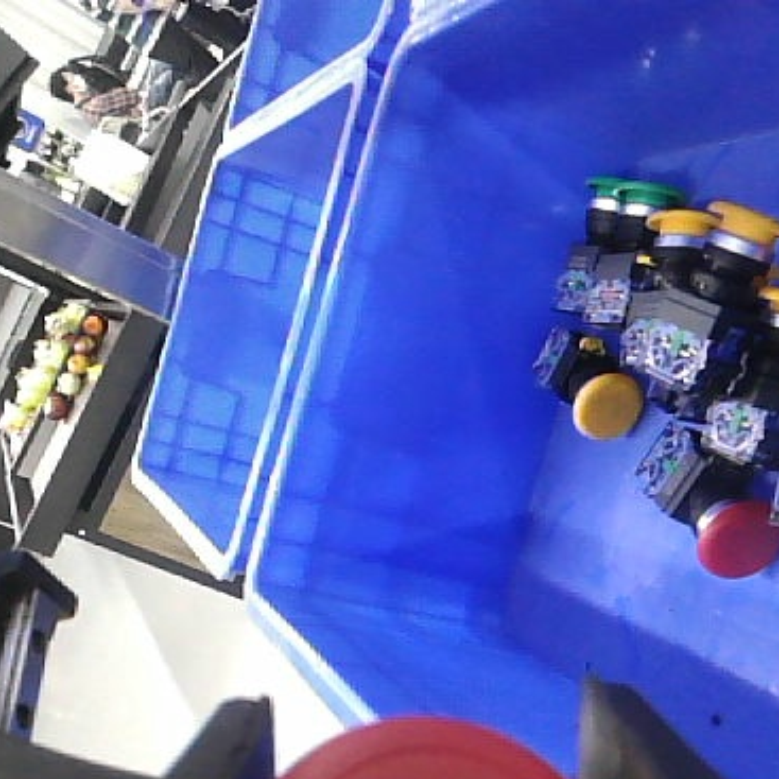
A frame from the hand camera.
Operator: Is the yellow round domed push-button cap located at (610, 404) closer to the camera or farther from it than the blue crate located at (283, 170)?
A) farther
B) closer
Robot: B
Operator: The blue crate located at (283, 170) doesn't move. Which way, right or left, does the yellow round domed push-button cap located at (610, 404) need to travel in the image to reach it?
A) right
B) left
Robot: B
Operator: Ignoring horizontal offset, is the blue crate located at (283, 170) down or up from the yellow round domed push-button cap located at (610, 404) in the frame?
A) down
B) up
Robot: B
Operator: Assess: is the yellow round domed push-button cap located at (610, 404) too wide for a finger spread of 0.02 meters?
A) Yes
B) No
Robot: A
